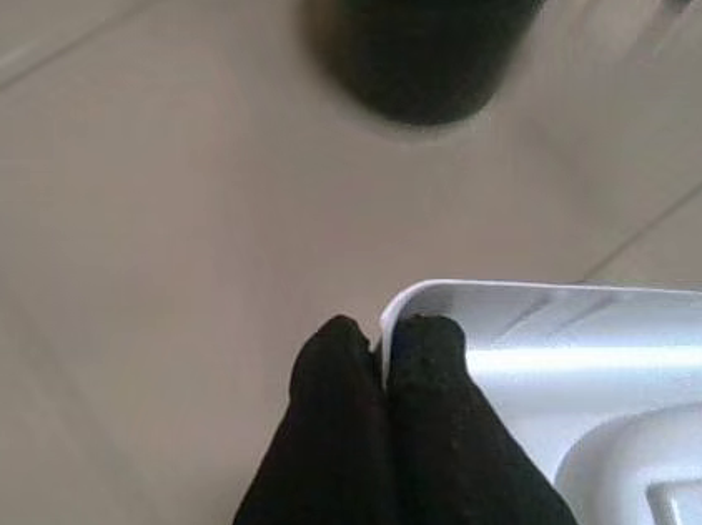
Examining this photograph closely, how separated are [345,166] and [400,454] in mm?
722

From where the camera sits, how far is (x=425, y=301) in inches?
3.91

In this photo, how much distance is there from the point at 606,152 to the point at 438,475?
804 mm

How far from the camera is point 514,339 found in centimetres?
12.1

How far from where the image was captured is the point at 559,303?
0.112 meters

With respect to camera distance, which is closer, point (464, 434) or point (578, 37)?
point (464, 434)

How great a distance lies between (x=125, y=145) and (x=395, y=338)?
2.378 ft

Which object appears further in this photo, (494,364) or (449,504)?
(494,364)

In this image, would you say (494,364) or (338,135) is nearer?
(494,364)

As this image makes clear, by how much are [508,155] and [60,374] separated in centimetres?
54.0

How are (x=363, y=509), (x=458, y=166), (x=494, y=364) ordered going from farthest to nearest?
(x=458, y=166), (x=494, y=364), (x=363, y=509)

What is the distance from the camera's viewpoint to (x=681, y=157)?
0.811 metres

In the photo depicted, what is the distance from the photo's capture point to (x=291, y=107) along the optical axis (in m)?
0.792

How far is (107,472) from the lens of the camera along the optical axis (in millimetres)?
588

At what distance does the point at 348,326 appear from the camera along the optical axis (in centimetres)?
8.9

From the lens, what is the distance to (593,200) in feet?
2.553

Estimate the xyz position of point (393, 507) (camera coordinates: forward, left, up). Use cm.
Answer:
(6.1, -0.4, -2.3)

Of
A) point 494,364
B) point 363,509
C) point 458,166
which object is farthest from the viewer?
point 458,166

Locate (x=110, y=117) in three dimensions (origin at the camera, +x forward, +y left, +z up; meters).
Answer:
(0.757, 0.272, 0.164)

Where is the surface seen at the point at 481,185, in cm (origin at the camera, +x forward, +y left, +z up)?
(78.0, -14.8, 8.7)

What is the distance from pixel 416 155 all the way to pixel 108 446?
45.8 centimetres

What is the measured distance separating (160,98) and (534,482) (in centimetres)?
77.3

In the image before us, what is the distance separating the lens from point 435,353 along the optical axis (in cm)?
8.2
